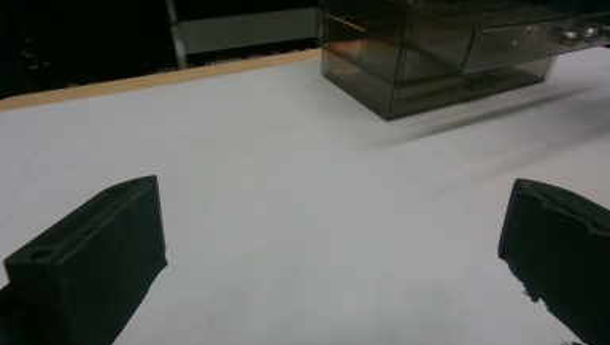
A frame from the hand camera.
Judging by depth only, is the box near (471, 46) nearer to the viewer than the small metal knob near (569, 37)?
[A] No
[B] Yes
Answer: [B]
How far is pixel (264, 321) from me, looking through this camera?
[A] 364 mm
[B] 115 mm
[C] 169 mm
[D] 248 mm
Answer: [C]
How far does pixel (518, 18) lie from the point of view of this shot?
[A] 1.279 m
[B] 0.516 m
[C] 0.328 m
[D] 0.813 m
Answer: [C]
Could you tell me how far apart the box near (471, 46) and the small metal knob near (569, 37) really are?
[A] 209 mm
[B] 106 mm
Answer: [B]
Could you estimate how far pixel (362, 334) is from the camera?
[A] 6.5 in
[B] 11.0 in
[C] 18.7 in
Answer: [A]
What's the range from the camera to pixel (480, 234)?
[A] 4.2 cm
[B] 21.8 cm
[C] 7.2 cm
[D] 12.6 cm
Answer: [B]
